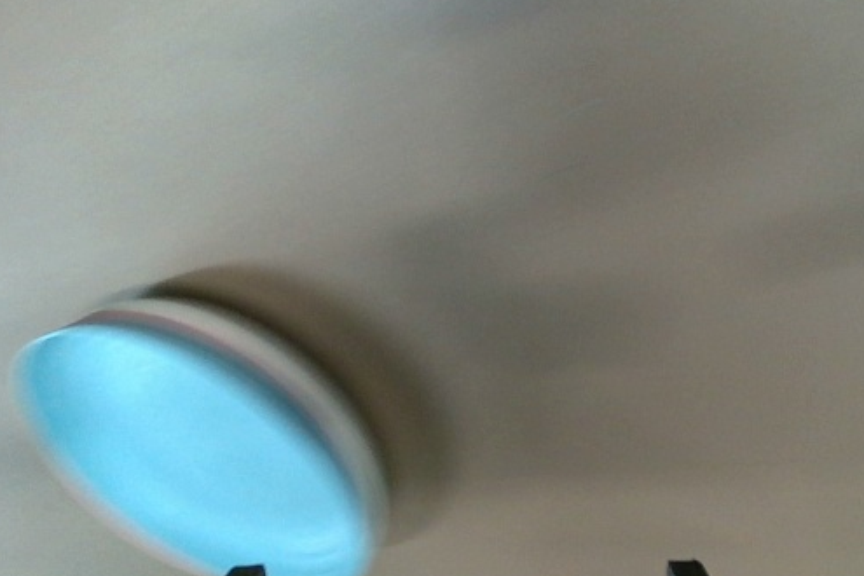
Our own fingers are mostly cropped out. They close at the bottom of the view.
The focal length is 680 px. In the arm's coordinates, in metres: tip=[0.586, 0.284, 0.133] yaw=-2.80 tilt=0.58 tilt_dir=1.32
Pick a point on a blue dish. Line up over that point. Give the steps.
Blue dish: pixel (189, 454)
Spot straight below the gripper: (602, 287)
Error right in the picture ≈ -0.216 m
Error up in the picture ≈ -0.123 m
Picture right, in the arm's axes = (cos(yaw), sin(yaw)) = (cos(-2.80), sin(-2.80)) = (-0.942, -0.335)
Picture up, in the arm's axes = (-sin(yaw), cos(yaw)) = (0.335, -0.942)
Move = error right × picture right + error up × picture up = -0.216 × (-0.942, -0.335) + (-0.123) × (0.335, -0.942) = (0.162, 0.188) m
Target = tip + move = (0.586, 0.284) + (0.162, 0.188) = (0.748, 0.472) m
Length of the move = √(0.162² + 0.188²) = 0.248 m
Lined up before moving (within 0.02 m)? 0.248 ≥ 0.02, so no
